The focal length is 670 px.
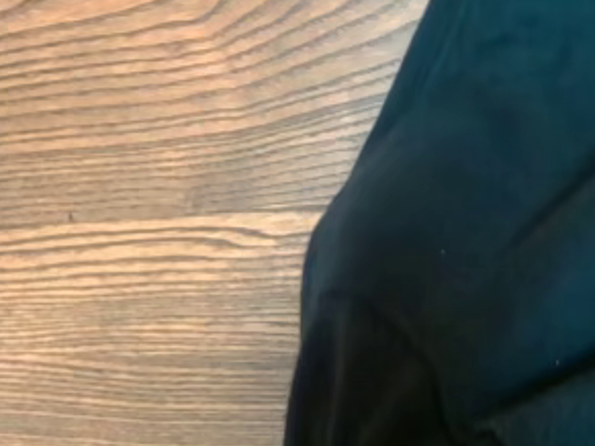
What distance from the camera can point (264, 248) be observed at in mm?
333

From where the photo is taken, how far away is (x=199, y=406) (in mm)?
344

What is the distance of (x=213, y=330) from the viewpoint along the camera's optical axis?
34.1 cm

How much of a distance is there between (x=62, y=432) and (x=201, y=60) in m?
0.213

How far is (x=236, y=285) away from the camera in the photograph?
33.7 cm

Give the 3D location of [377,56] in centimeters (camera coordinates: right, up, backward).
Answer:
(3.8, 7.8, -31.6)

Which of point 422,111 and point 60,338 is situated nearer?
point 422,111

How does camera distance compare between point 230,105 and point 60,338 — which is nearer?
point 230,105

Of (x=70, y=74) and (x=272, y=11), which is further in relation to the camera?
(x=70, y=74)

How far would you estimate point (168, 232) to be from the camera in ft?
1.135

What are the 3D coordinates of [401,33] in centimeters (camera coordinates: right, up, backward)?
(4.9, 8.8, -31.3)

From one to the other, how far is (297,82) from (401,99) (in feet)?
0.171

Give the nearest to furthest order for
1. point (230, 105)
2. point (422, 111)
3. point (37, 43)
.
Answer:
point (422, 111) → point (230, 105) → point (37, 43)

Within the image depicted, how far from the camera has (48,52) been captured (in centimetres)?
36.2

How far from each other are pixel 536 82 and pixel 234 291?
175 mm

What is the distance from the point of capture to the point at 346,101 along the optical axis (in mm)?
320

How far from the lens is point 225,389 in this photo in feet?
1.115

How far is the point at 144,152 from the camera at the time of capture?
0.349 m

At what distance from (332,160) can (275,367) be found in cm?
10.7

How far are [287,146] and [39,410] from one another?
200 millimetres

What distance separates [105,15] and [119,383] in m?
0.192

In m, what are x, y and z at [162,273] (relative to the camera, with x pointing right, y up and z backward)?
(-0.069, -0.026, -0.348)

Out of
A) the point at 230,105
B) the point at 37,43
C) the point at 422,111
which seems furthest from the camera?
the point at 37,43
